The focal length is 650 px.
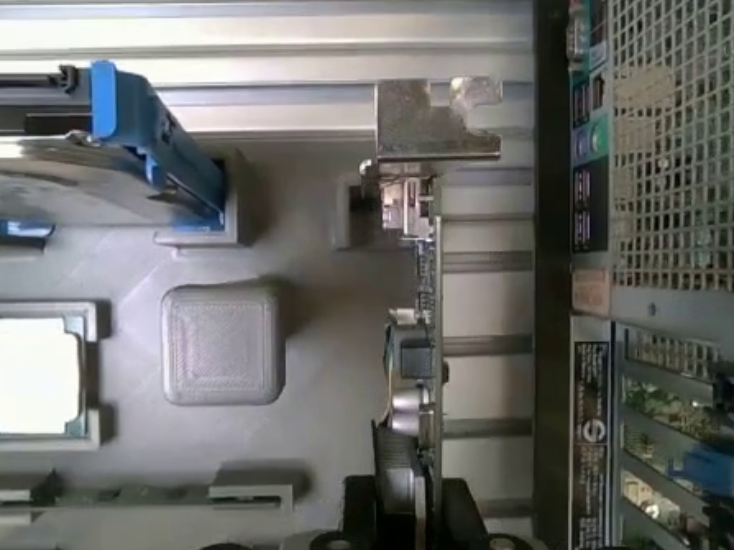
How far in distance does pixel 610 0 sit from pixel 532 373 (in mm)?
161

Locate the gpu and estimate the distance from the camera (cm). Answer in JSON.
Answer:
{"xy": [411, 371], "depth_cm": 14.4}

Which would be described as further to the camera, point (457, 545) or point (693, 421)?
point (693, 421)

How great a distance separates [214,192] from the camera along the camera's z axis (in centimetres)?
23.9

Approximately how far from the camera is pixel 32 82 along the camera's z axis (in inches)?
5.49

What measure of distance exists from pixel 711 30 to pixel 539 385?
0.525 feet

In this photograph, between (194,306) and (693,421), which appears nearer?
(194,306)

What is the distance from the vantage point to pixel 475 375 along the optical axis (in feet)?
0.999

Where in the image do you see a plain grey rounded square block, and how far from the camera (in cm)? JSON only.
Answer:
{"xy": [225, 343], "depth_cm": 15.3}

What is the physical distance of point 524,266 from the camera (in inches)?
12.01

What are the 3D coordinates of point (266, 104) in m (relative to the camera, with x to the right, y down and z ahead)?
(-0.046, -0.078, 0.299)

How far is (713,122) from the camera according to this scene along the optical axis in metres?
0.182

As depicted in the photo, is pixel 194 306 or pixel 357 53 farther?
pixel 357 53

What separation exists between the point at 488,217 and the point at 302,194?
0.285ft

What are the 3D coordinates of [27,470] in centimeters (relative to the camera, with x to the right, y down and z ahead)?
(-15.2, 8.7, 28.1)

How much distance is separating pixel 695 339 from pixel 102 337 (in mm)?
233

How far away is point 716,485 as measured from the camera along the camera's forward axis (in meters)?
0.170

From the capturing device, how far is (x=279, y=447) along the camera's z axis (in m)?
0.292

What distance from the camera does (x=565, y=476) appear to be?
289mm
